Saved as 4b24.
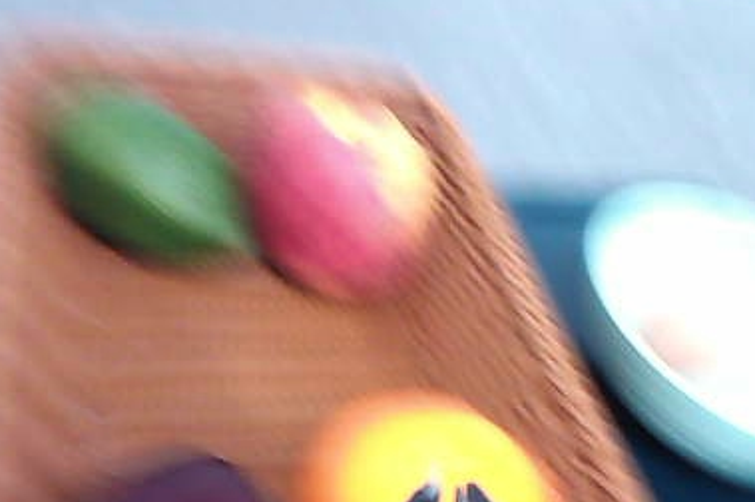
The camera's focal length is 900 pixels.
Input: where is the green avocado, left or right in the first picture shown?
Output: left
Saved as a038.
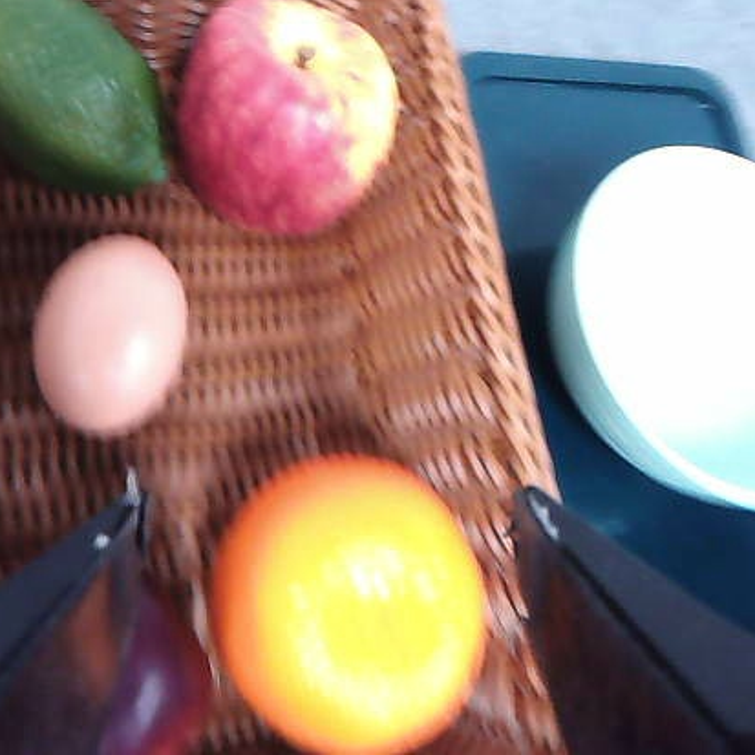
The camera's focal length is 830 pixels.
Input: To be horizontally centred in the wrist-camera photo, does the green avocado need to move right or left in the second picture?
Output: right
